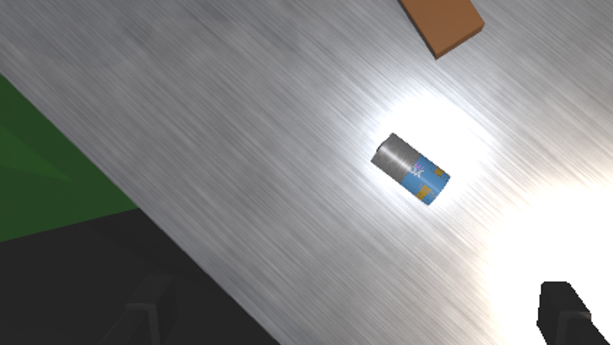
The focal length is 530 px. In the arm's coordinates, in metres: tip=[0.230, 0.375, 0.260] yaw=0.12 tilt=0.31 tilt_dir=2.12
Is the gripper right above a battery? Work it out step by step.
Battery: pixel (410, 169)
Where the gripper would land: (399, 200)
Offset right in the image ≈ 0.008 m
Offset up in the image ≈ 0.024 m
Image right, in the arm's axes = (cos(yaw), sin(yaw)) = (cos(0.12), sin(0.12)) = (0.993, 0.120)
Image up, in the arm's axes = (-sin(yaw), cos(yaw)) = (-0.120, 0.993)
Move = offset right × image right + offset up × image up = 0.008 × (0.993, 0.120) + 0.024 × (-0.120, 0.993) = (0.005, 0.025) m
Goal = tip + move = (0.230, 0.375) + (0.005, 0.025) = (0.235, 0.400) m
Length of the move = √(0.005² + 0.025²) = 0.025 m
Lined up (within 0.02 m)? 0.025 ≥ 0.02, so no
